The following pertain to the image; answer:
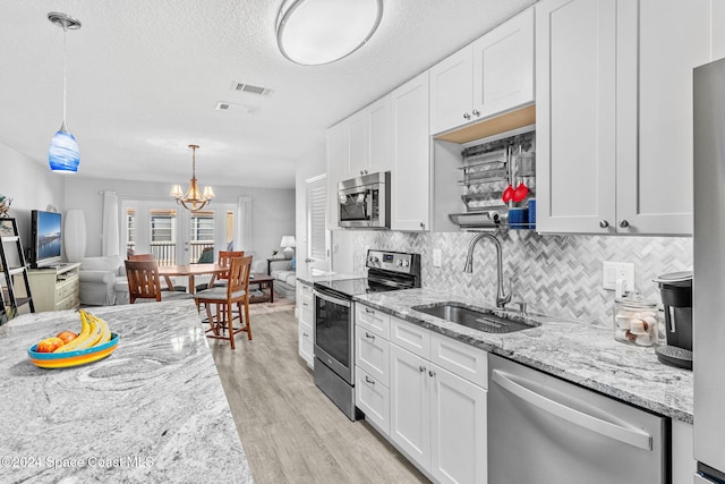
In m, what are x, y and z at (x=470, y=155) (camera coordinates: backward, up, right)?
(-2.43, 0.57, 0.71)

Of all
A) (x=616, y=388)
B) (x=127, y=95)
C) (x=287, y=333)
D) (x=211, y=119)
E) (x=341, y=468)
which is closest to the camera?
(x=616, y=388)

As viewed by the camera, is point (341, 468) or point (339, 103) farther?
point (339, 103)

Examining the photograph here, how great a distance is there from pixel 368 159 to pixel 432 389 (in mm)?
1810

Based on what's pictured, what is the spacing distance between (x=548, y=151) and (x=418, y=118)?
3.31 feet

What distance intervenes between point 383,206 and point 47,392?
2.09 m

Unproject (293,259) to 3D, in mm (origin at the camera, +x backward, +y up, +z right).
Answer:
(-7980, -367, -1479)

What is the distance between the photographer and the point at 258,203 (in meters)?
8.80

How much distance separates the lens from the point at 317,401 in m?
2.89

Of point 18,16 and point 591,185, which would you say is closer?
point 591,185

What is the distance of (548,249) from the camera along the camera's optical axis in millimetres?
1952

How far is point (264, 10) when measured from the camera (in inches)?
70.8

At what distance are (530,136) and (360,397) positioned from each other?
195cm

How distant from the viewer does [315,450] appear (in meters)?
2.26

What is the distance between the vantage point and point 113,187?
738cm

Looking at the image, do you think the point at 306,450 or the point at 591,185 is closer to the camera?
the point at 591,185

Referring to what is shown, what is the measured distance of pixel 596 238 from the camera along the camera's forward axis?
1736 millimetres

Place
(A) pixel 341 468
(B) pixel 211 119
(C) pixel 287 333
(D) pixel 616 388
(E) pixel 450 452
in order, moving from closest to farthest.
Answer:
(D) pixel 616 388 → (E) pixel 450 452 → (A) pixel 341 468 → (B) pixel 211 119 → (C) pixel 287 333

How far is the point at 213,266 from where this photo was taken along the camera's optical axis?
529cm

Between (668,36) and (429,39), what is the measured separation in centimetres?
114

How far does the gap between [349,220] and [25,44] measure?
90.4 inches

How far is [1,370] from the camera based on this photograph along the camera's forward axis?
49.0 inches

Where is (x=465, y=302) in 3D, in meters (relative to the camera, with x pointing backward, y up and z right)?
(-2.31, -0.37, 0.64)
